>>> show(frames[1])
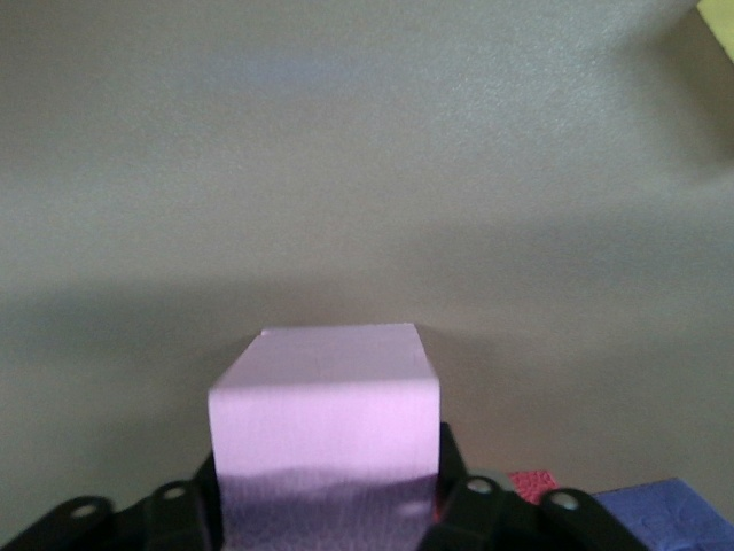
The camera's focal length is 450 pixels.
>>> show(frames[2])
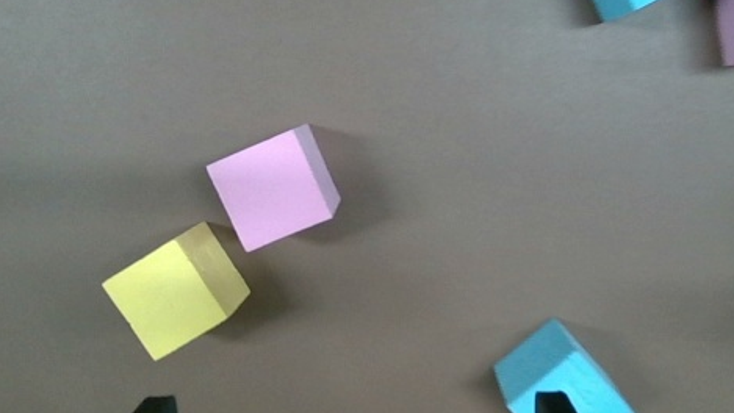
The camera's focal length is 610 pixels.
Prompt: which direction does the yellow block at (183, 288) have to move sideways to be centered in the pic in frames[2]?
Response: right

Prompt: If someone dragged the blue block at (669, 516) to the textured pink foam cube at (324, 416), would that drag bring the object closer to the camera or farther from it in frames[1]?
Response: closer

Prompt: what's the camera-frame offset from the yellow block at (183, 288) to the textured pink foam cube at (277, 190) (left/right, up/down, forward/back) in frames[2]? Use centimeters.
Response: right 6.3 centimetres; up 6.3 centimetres; back 1.3 centimetres

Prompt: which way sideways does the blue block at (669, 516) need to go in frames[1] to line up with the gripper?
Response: left

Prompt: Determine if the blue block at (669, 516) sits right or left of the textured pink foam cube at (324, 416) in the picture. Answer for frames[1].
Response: right

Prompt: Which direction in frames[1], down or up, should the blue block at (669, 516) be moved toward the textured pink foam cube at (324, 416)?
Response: up

